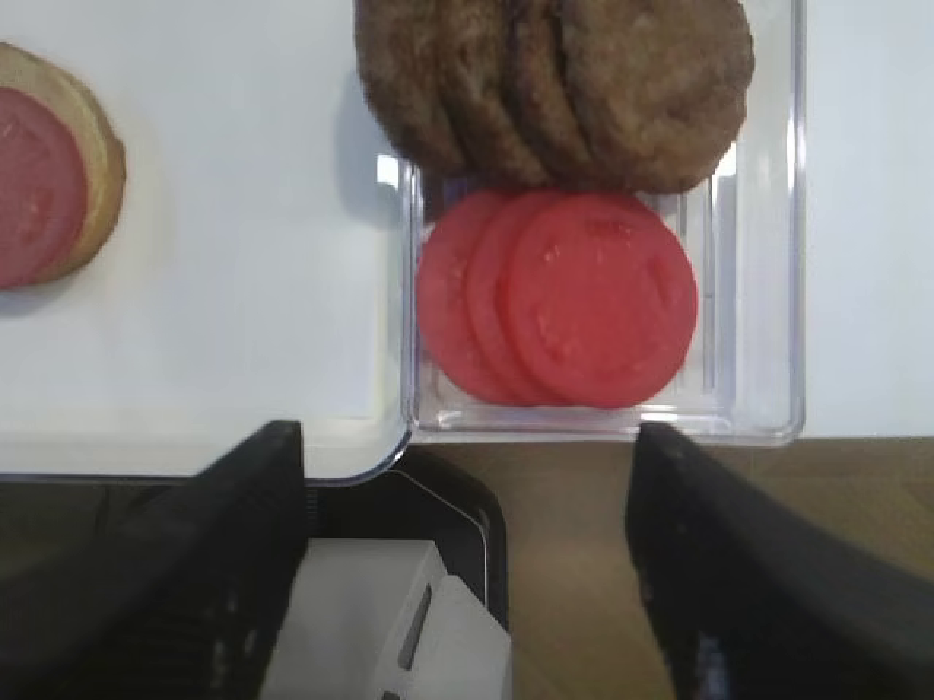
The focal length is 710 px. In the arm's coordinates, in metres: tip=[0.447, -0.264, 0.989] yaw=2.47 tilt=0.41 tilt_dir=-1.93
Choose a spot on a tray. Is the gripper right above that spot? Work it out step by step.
Tray: pixel (737, 393)
Spot straight below the gripper: (515, 405)
Offset right in the image ≈ 0.085 m
Offset up in the image ≈ 0.002 m
Image right, in the arm's axes = (cos(yaw), sin(yaw)) = (cos(2.47), sin(2.47)) = (-0.783, 0.622)
Image up, in the arm's axes = (-sin(yaw), cos(yaw)) = (-0.622, -0.783)
Move = offset right × image right + offset up × image up = 0.085 × (-0.783, 0.622) + 0.002 × (-0.622, -0.783) = (-0.068, 0.051) m
Goal = tip + move = (0.447, -0.264) + (-0.068, 0.051) = (0.379, -0.213) m
Length of the move = √((-0.068)² + 0.051²) = 0.085 m
Lined up (within 0.02 m)? 0.085 ≥ 0.02, so no
